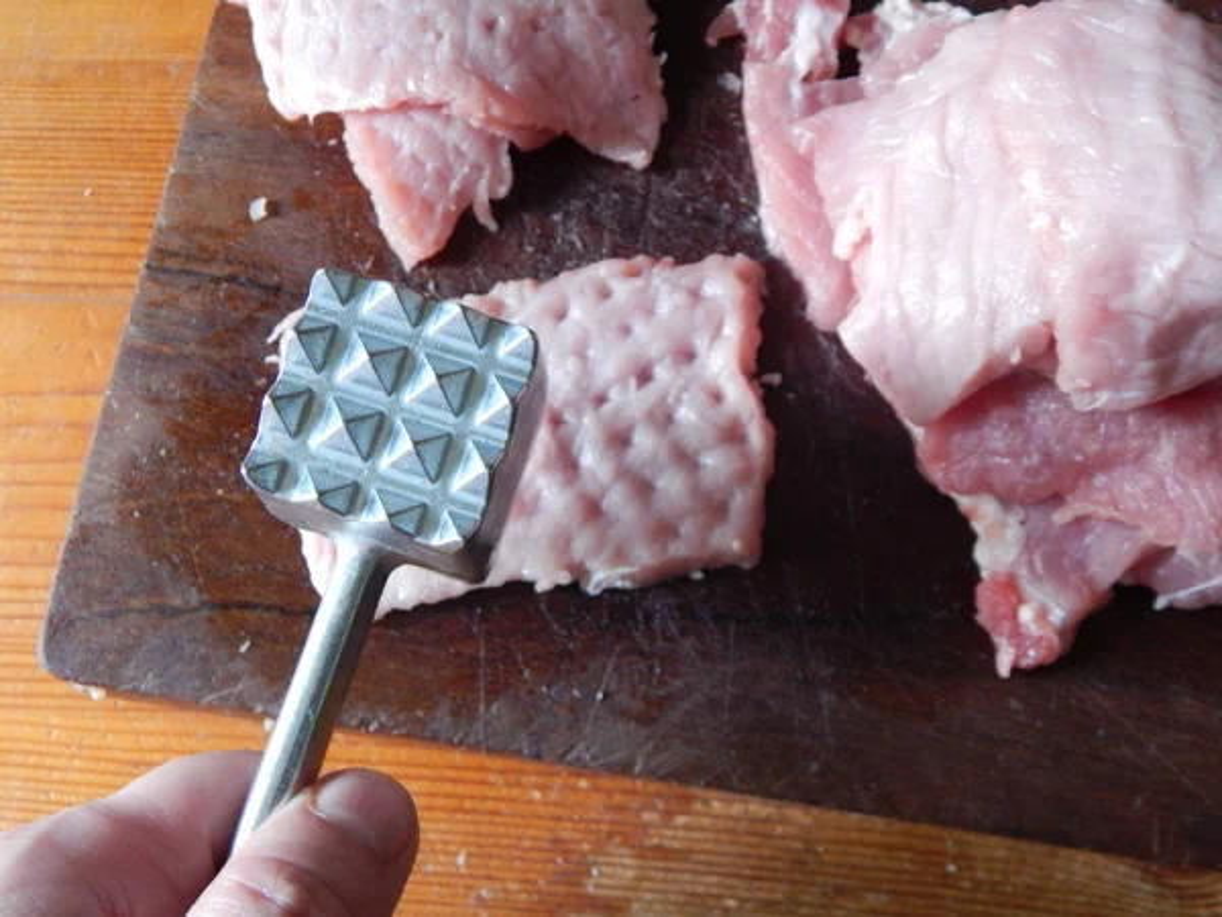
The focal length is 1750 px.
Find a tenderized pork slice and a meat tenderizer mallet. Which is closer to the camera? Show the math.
Tenderized pork slice: at (626, 430), depth ≈ 41.8 cm
Meat tenderizer mallet: at (381, 473), depth ≈ 32.9 cm
Compare the depths: 32.9 < 41.8
Closer to the camera: meat tenderizer mallet
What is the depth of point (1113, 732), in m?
0.399
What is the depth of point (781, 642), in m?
0.409
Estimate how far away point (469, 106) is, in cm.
43.2
